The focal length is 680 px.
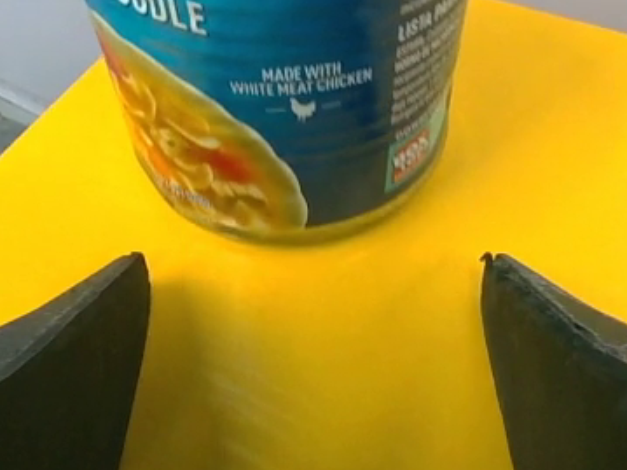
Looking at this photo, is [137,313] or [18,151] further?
[18,151]

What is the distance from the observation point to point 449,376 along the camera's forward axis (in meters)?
0.146

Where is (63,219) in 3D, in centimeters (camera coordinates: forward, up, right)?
(17.2, 0.4, -6.3)

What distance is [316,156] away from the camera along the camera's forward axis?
5.50 inches

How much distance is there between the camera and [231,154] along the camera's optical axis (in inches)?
5.51

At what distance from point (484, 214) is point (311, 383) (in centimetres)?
6.2

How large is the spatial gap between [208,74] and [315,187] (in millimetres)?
37

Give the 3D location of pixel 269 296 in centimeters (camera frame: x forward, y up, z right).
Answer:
(15.8, -1.4, -1.0)

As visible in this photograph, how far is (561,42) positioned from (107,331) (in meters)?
0.160

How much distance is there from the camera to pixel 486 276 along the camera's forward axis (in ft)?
0.474

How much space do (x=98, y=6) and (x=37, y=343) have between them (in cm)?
6.5

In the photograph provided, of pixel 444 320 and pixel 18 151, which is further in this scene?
pixel 18 151

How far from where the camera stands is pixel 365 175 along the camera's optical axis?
0.150 metres

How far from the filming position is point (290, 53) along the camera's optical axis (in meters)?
0.117

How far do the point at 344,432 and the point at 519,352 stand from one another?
4.0 centimetres

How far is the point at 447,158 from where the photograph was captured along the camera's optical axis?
0.592ft

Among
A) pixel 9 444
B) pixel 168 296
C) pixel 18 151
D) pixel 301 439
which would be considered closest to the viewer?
pixel 9 444

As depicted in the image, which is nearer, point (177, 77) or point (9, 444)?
point (9, 444)

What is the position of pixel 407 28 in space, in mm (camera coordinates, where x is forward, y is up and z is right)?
(122, 38, 17)

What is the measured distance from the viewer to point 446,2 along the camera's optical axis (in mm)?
126

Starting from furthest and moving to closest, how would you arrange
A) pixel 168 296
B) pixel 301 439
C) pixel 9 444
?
pixel 168 296
pixel 301 439
pixel 9 444

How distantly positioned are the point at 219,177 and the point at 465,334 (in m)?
0.064

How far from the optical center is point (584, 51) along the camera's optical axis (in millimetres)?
203
